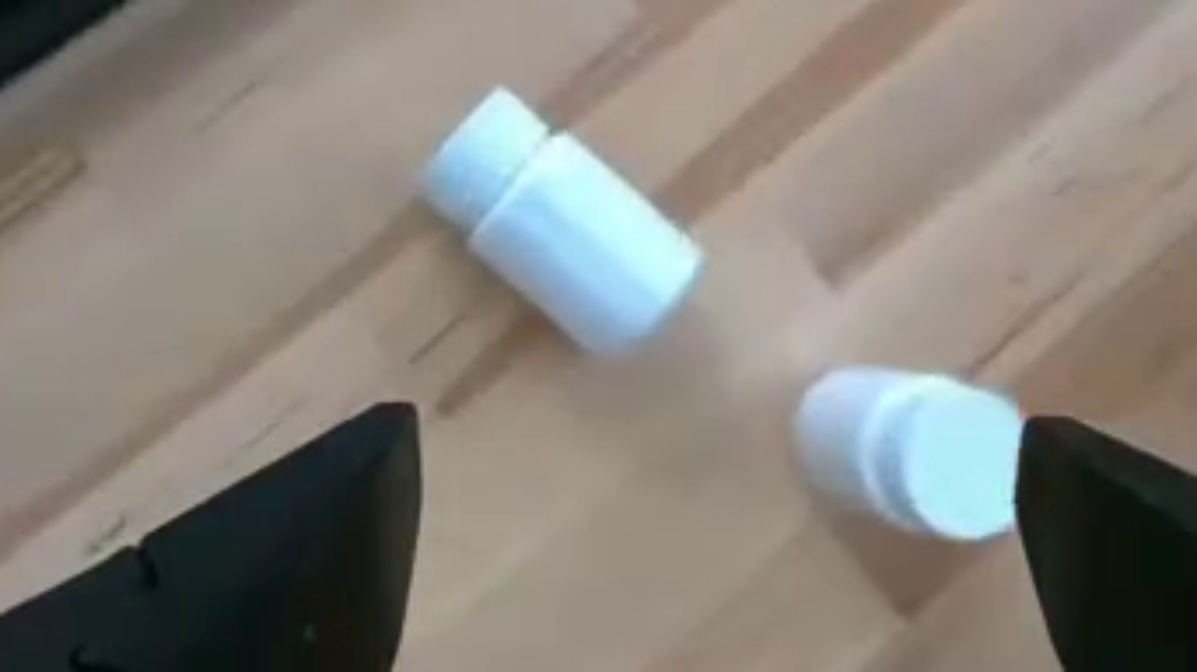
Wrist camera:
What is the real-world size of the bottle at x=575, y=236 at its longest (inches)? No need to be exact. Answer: 3 inches.
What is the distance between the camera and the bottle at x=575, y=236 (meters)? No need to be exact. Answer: 0.28 meters.
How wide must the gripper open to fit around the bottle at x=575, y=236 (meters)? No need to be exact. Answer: 0.04 meters.
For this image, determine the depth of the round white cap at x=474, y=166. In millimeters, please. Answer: 281 millimeters.
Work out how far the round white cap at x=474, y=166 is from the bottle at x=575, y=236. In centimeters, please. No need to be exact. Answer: 3 centimeters.
